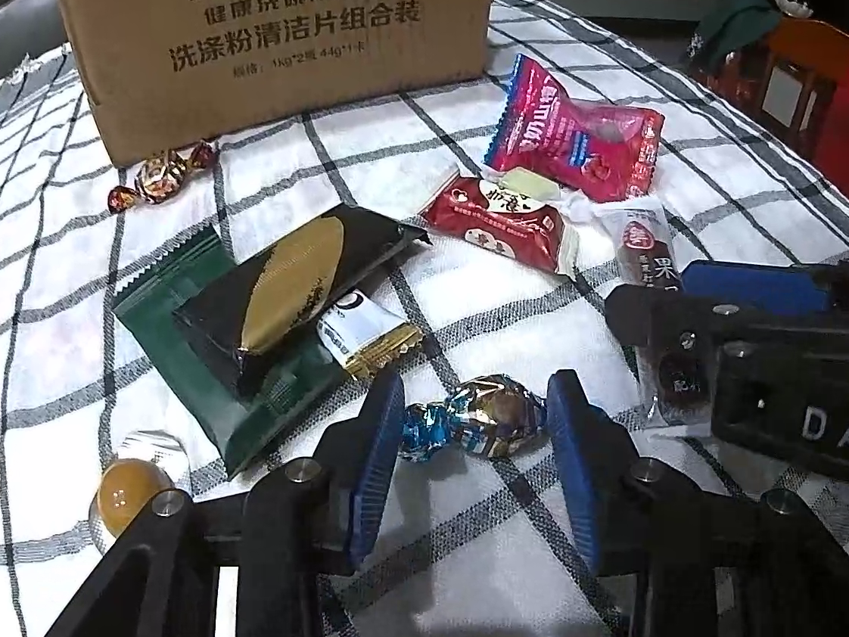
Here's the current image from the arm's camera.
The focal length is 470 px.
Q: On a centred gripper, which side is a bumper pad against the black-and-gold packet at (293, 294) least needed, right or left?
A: Right.
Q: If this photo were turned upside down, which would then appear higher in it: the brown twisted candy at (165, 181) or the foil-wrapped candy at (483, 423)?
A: The foil-wrapped candy.
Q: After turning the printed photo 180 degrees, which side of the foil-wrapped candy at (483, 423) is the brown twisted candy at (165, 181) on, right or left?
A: Right.
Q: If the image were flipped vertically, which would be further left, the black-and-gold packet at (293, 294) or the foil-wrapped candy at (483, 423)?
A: The black-and-gold packet.
